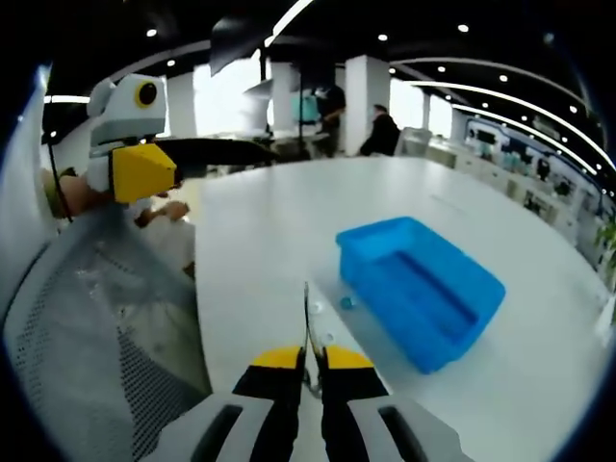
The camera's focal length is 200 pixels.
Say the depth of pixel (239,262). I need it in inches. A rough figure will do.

10 inches

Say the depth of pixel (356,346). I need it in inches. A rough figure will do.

7 inches

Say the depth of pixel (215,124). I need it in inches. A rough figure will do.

115 inches

